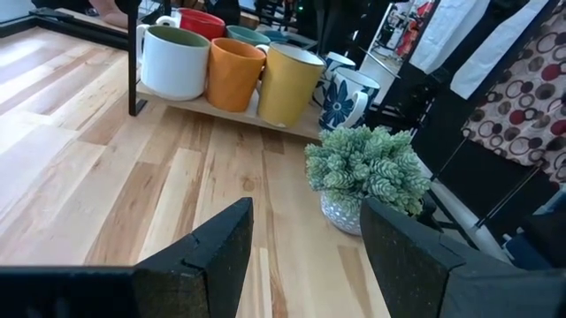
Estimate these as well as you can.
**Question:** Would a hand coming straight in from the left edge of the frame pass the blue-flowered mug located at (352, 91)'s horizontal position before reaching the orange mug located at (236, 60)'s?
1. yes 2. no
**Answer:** 2

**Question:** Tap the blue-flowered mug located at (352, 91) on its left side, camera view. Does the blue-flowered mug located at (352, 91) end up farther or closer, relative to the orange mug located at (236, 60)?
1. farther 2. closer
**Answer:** 1

